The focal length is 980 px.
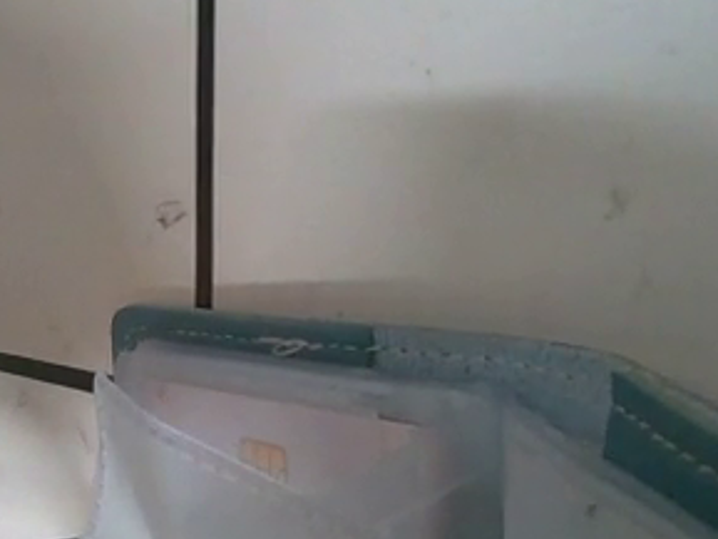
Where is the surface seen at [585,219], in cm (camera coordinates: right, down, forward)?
(2.4, -0.5, 11.4)

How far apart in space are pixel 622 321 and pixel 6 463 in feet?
0.43

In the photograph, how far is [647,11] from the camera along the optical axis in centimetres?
10.9

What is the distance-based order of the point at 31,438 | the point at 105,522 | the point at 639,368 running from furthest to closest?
the point at 31,438
the point at 105,522
the point at 639,368

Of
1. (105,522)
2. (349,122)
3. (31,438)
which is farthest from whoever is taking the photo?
(31,438)

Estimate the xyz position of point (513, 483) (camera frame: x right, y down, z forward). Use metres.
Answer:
(0.017, 0.024, 0.111)

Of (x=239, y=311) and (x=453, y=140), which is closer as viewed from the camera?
(x=453, y=140)

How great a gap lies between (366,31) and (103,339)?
0.07 m

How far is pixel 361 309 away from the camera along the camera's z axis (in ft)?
0.44

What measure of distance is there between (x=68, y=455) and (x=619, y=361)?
10.8cm

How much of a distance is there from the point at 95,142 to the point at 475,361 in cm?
8.2

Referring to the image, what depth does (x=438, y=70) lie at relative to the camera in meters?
0.12

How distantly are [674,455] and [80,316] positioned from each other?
4.25 inches

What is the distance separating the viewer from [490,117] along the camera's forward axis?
0.12 m

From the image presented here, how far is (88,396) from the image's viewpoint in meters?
0.17

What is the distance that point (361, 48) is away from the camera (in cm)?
13.2

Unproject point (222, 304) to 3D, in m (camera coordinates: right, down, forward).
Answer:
(-0.021, 0.005, 0.150)

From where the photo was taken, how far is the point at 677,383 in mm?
108

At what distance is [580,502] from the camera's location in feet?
0.34

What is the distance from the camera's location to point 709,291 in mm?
106

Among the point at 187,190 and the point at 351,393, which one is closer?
the point at 351,393

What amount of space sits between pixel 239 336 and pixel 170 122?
1.42 inches

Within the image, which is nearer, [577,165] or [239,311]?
[577,165]
